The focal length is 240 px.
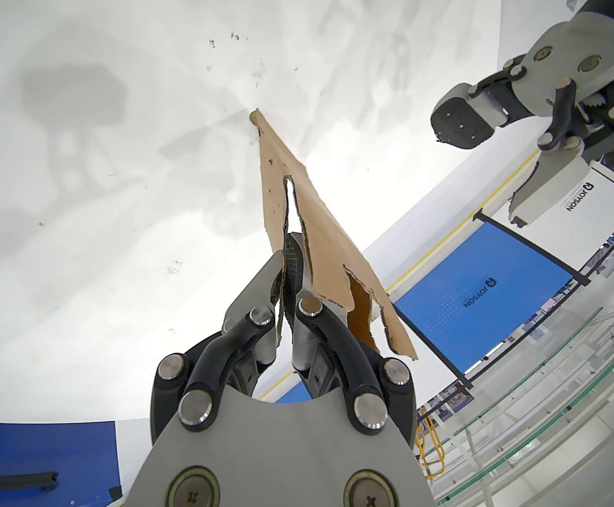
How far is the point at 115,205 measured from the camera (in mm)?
215

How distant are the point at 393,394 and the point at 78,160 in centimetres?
27.1

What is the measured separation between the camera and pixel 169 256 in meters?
0.281

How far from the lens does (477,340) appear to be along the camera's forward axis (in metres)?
2.292

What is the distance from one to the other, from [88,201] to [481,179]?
9.048ft

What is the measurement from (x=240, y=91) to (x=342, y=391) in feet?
0.830

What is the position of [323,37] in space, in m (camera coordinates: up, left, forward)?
(0.214, -0.016, 0.218)

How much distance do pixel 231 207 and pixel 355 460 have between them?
0.276m

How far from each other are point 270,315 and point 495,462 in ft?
16.616

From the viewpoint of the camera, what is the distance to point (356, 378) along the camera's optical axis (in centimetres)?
6.7

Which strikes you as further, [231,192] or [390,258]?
[390,258]

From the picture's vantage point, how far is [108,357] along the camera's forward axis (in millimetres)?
326

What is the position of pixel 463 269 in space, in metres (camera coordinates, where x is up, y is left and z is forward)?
(-0.184, -1.702, 2.625)

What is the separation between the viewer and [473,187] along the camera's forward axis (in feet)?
7.226

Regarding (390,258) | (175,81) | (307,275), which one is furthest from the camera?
(390,258)

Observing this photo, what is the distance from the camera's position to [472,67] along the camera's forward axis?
346mm

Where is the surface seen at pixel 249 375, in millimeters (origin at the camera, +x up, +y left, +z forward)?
(-42, 21, 80)

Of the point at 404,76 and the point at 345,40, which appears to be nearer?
the point at 345,40

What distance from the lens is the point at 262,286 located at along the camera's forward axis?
0.097 m

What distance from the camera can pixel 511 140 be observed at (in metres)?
2.025

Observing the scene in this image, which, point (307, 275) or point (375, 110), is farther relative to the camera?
point (375, 110)

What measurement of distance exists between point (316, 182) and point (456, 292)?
2.799m

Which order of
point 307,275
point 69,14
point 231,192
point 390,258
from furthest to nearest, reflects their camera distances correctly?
point 390,258, point 231,192, point 69,14, point 307,275
